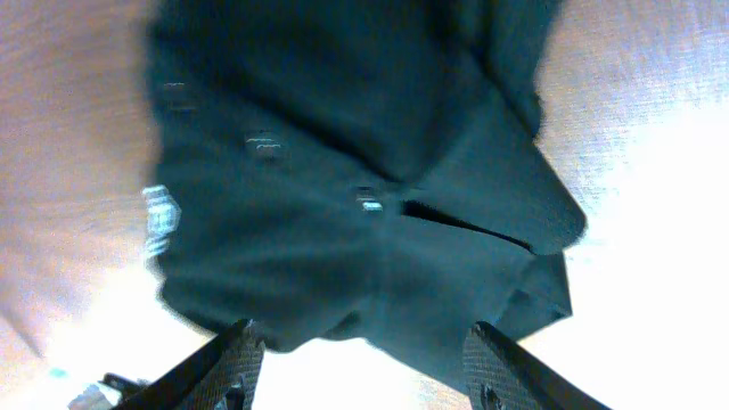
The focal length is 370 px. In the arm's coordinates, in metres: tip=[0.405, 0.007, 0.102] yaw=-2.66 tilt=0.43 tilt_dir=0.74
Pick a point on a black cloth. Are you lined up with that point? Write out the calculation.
Black cloth: pixel (383, 218)
Where the gripper would land: (448, 181)
Gap right in the image ≈ -0.032 m
Gap up in the image ≈ -0.031 m
Image right, in the arm's axes = (cos(yaw), sin(yaw)) = (cos(-2.66), sin(-2.66)) = (-0.886, -0.463)
Image up, in the arm's axes = (-sin(yaw), cos(yaw)) = (0.463, -0.886)
Move = gap right × image right + gap up × image up = -0.032 × (-0.886, -0.463) + (-0.031) × (0.463, -0.886) = (0.014, 0.042) m
Goal = tip + move = (0.405, 0.007) + (0.014, 0.042) = (0.419, 0.049) m
Length of the move = √(0.014² + 0.042²) = 0.044 m
Lined up (within 0.02 m)? 0.044 ≥ 0.02, so no
